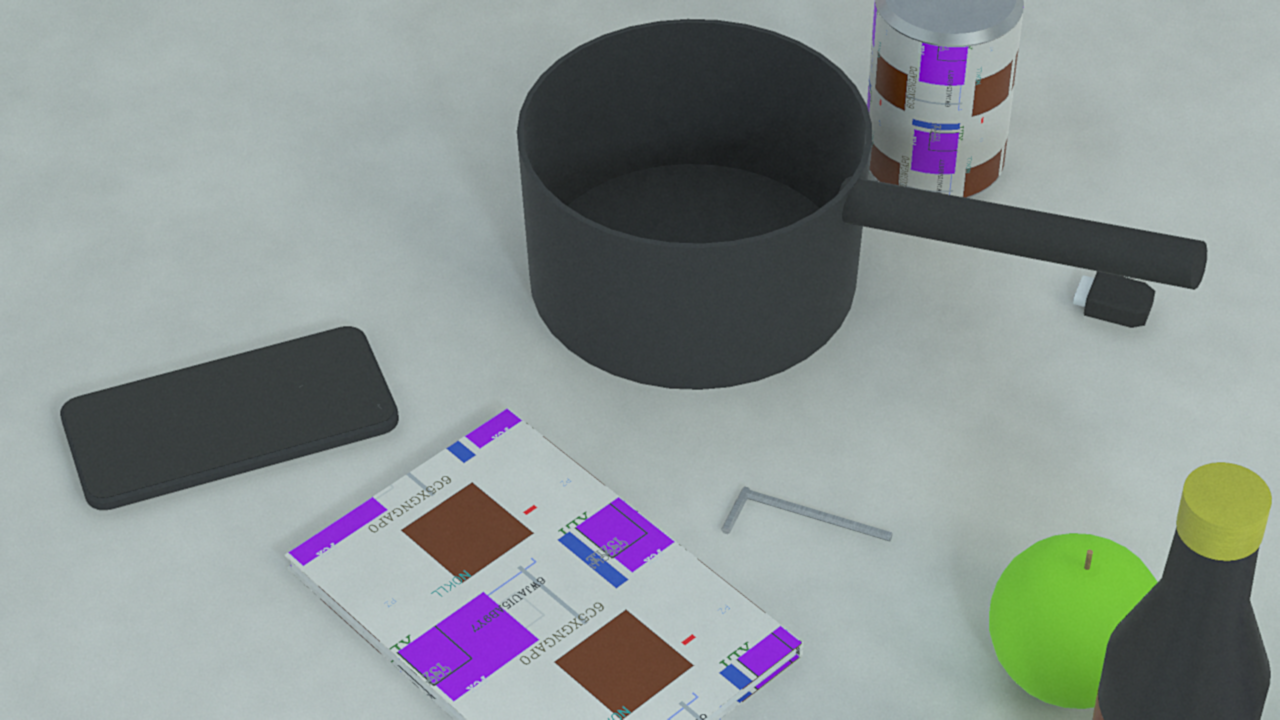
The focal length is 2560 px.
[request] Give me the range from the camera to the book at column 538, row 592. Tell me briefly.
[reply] Close to 3.7 ft.
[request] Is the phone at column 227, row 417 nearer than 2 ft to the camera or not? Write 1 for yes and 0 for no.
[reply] 0
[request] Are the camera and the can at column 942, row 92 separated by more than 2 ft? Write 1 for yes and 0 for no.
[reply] 1
